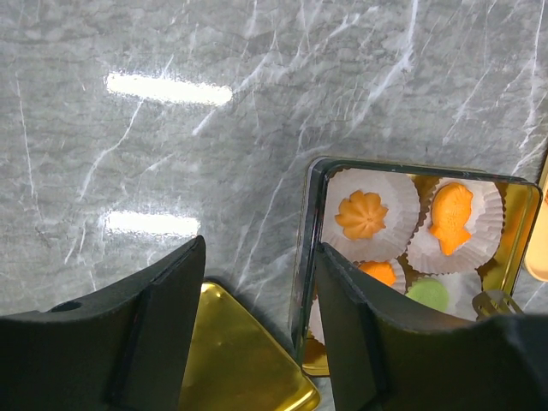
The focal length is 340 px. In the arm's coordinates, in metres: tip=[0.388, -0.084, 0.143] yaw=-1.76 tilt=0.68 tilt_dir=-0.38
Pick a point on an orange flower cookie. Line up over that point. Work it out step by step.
Orange flower cookie: pixel (360, 217)
Spot straight below the gripper: (243, 195)
Error right in the image ≈ 0.094 m
Error up in the image ≈ -0.018 m
Image right, in the arm's axes = (cos(yaw), sin(yaw)) = (cos(-1.76), sin(-1.76)) = (-0.188, -0.982)
Image up, in the arm's axes = (-sin(yaw), cos(yaw)) = (0.982, -0.188)
Move = error right * image right + error up * image up = 0.094 * (-0.188, -0.982) + (-0.018) * (0.982, -0.188) = (-0.035, -0.089) m
New position = tip + move = (0.388, -0.084) + (-0.035, -0.089) = (0.353, -0.173) m
Length of the move = sqrt((-0.035)^2 + (-0.089)^2) = 0.096 m
Lined up already (within 0.02 m)? 0.096 >= 0.02, so no
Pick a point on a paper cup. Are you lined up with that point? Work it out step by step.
Paper cup: pixel (426, 259)
Spot straight below the gripper: (243, 195)
Error right in the image ≈ 0.155 m
Error up in the image ≈ -0.055 m
Image right, in the arm's axes = (cos(yaw), sin(yaw)) = (cos(-1.76), sin(-1.76)) = (-0.188, -0.982)
Image up, in the arm's axes = (-sin(yaw), cos(yaw)) = (0.982, -0.188)
Move = error right * image right + error up * image up = 0.155 * (-0.188, -0.982) + (-0.055) * (0.982, -0.188) = (-0.083, -0.142) m
New position = tip + move = (0.388, -0.084) + (-0.083, -0.142) = (0.305, -0.226) m
Length of the move = sqrt((-0.083)^2 + (-0.142)^2) = 0.164 m
Lined up (within 0.02 m)? 0.164 >= 0.02, so no
